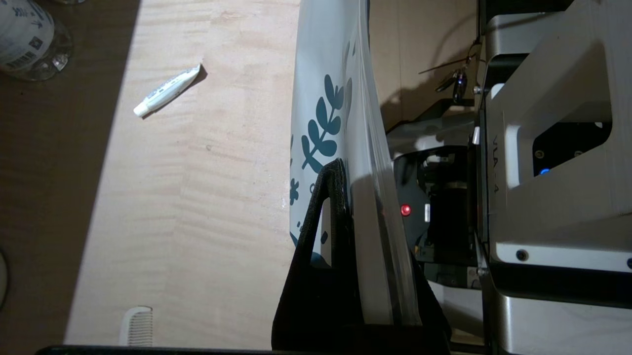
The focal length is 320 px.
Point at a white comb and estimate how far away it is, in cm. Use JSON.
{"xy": [137, 325], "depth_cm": 25.2}
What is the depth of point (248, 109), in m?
0.28
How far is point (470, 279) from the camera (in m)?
0.71
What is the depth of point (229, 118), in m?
0.28
